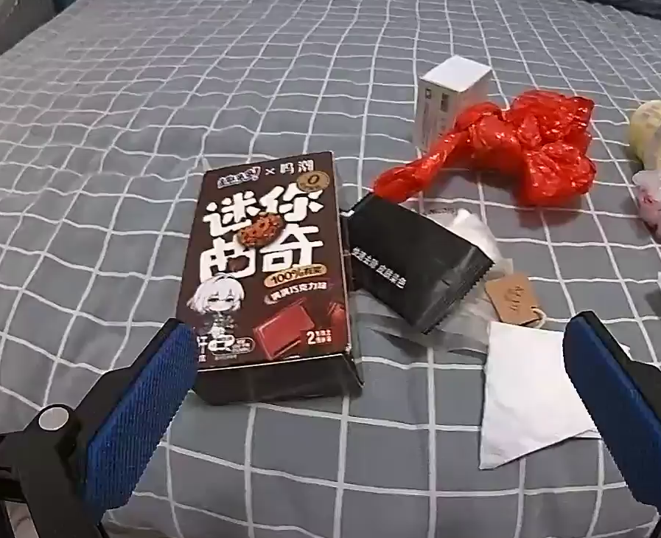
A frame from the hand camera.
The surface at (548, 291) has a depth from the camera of 28.5cm.
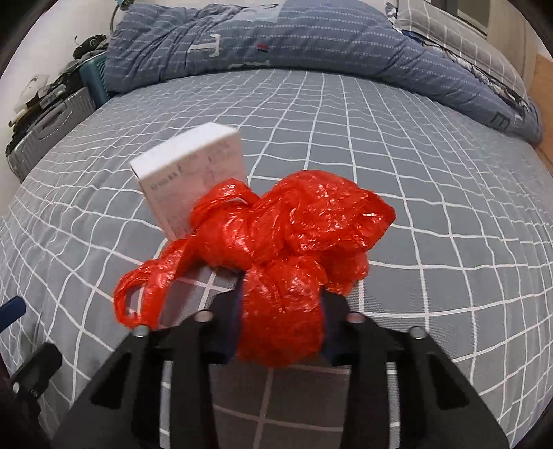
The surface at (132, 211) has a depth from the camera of 16.8cm.
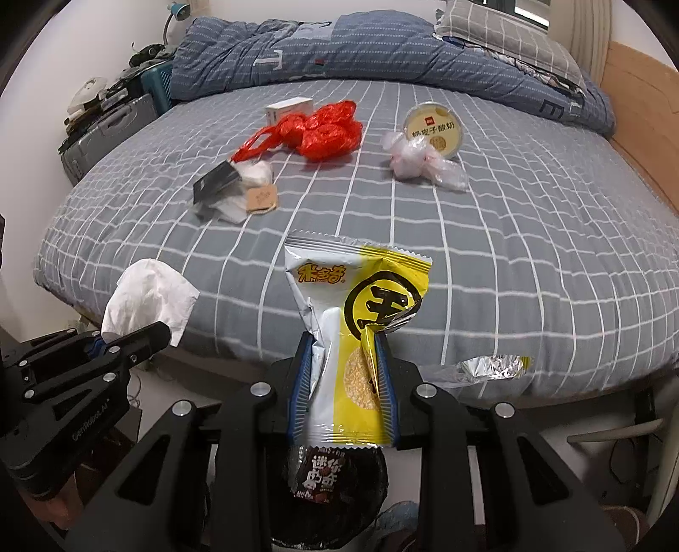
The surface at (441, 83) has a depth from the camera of 69.6cm.
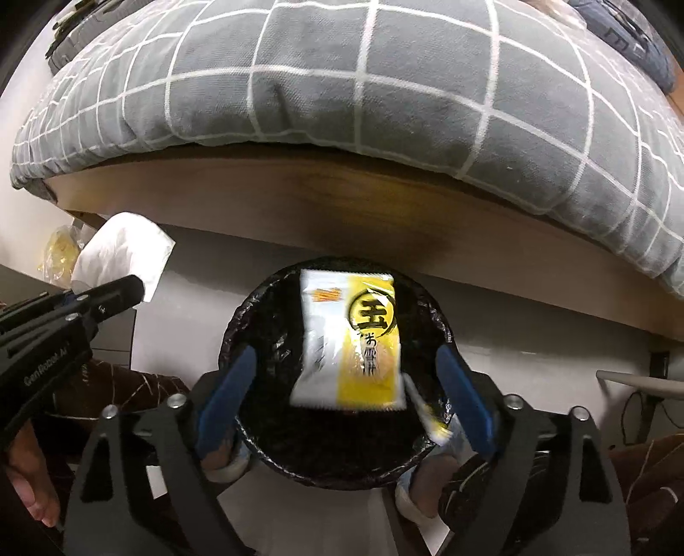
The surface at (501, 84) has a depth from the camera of 6.7cm.
